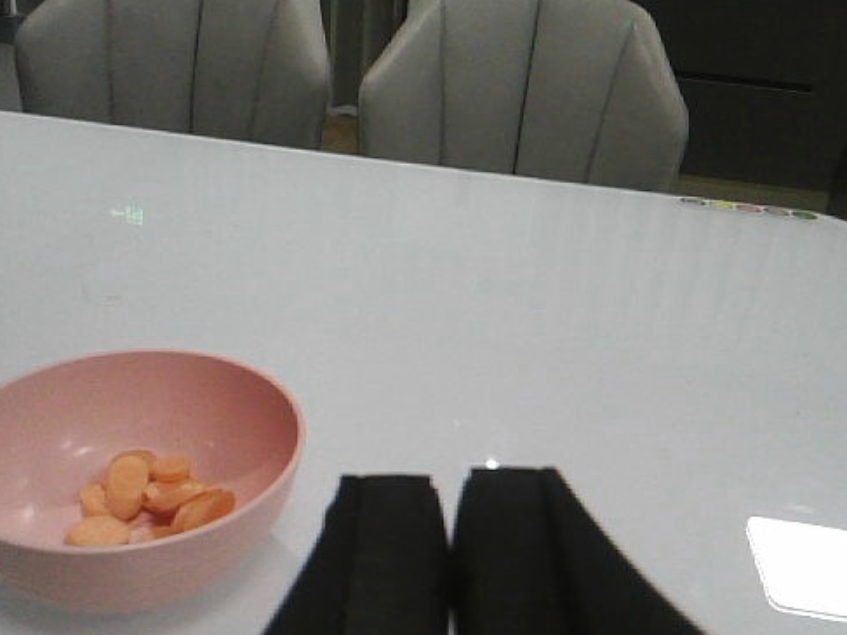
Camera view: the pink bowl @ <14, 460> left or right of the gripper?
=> Left.
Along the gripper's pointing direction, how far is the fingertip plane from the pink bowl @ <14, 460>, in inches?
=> 8.1 in.
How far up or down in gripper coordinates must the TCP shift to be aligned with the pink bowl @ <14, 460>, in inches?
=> Down by 4.4 in.
